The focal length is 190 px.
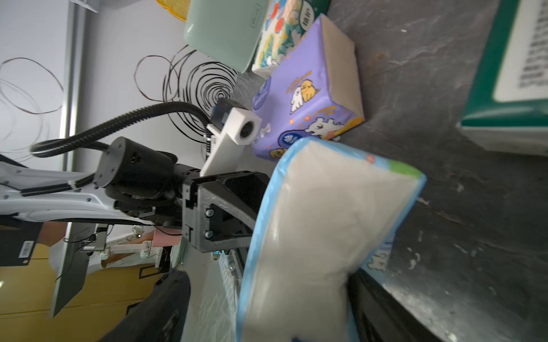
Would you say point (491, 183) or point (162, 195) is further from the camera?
point (162, 195)

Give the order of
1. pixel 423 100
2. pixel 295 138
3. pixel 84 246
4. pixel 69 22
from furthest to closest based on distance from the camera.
pixel 84 246
pixel 69 22
pixel 295 138
pixel 423 100

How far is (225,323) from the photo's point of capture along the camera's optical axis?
35.3 centimetres

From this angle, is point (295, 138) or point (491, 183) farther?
point (295, 138)

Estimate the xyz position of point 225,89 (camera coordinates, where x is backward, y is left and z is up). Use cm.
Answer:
(-66.1, 14.6, 26.1)

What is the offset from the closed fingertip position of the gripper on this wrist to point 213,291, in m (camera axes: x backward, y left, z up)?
(-0.340, 0.125, -0.205)

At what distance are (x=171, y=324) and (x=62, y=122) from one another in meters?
0.695

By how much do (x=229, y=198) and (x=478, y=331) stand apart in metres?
0.178

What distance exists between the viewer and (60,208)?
0.277 m

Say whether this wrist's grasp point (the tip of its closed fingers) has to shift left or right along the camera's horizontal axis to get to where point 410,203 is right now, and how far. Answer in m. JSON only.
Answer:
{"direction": "right", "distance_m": 0.053}

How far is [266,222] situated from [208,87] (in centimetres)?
65.4

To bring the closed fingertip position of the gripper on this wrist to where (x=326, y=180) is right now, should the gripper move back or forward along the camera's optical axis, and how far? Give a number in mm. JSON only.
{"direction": "back", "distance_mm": 18}

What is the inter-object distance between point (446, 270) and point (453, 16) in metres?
0.169

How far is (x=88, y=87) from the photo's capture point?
51.9 centimetres

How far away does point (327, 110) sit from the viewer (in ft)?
0.564

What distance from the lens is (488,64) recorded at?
0.261ft

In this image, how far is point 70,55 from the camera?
0.467m

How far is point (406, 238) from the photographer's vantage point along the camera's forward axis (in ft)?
0.467

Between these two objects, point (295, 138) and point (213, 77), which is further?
point (213, 77)

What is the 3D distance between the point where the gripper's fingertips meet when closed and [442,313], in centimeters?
11.6

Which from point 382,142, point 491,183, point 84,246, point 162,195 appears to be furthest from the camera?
point 84,246

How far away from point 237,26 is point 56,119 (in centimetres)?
54.5

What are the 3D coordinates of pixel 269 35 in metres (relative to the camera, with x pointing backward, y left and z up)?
(-0.279, -0.002, 0.184)

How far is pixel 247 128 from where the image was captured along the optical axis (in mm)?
204

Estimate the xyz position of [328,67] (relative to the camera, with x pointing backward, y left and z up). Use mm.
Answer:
(-169, -53, 85)

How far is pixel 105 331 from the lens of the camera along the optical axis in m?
2.665
